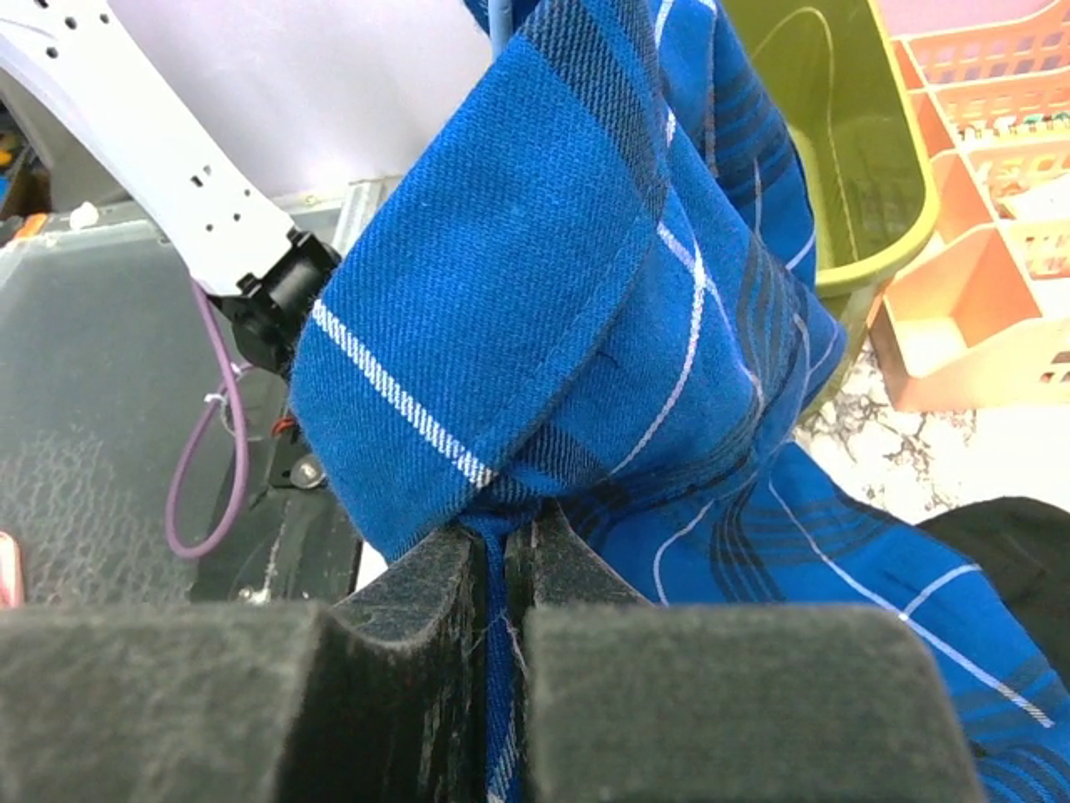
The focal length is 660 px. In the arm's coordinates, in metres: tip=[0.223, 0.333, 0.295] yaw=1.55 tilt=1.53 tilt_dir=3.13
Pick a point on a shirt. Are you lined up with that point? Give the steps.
Shirt: pixel (552, 285)
Where the gripper would land, going straight down: (508, 485)
Offset right in the image ≈ 0.018 m
Offset up in the image ≈ 0.003 m
Image right, in the arm's axes = (cos(yaw), sin(yaw)) = (cos(1.55), sin(1.55)) = (0.021, 1.000)
Image up, in the arm's axes = (-sin(yaw), cos(yaw)) = (-1.000, 0.021)
Move = offset right × image right + offset up × image up = 0.018 × (0.021, 1.000) + 0.003 × (-1.000, 0.021) = (-0.003, 0.018) m
Goal = tip + move = (0.223, 0.333) + (-0.003, 0.018) = (0.220, 0.351) m
Length of the move = √((-0.003)² + 0.018²) = 0.018 m
Lined up (within 0.02 m)? 0.018 < 0.02, so yes
